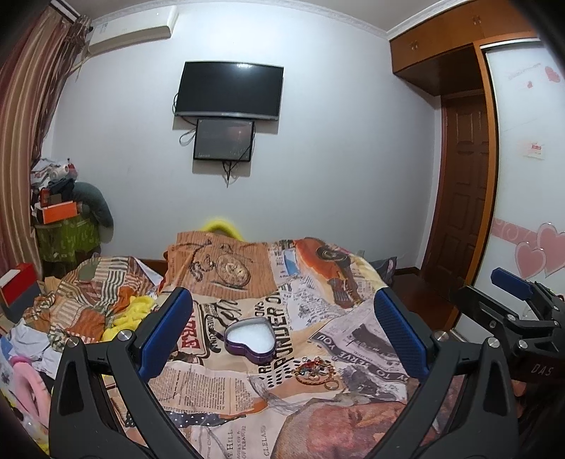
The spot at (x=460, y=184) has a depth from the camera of 1525 mm.
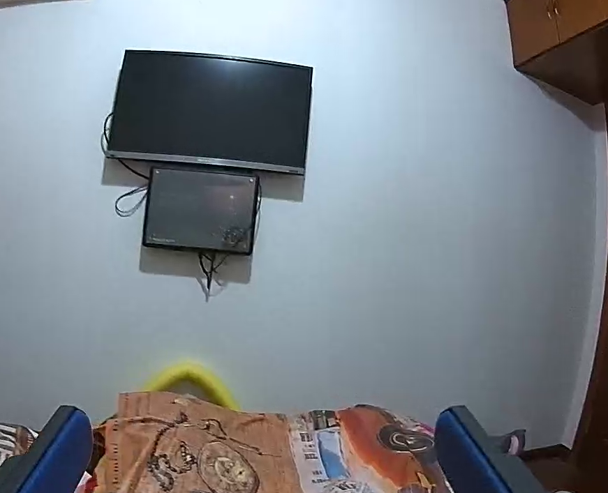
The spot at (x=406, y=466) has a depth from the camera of 798 mm.
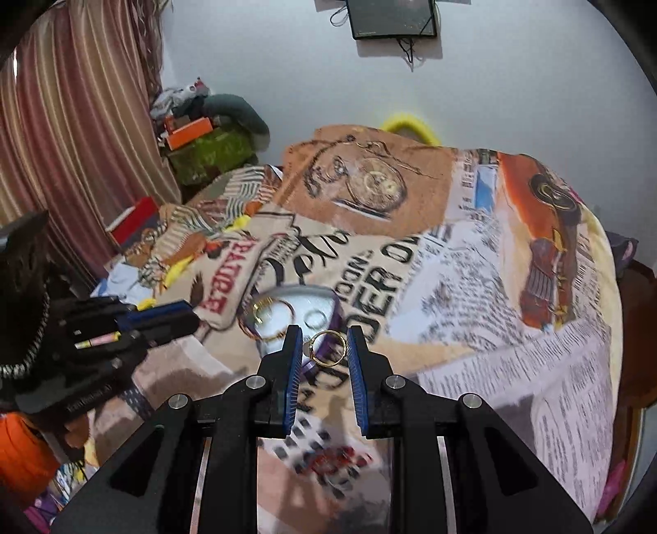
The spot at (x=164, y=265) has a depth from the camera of 688 mm.
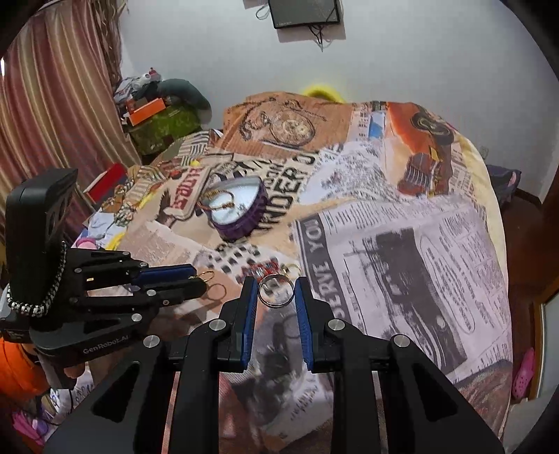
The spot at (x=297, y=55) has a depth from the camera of 1015 mm.
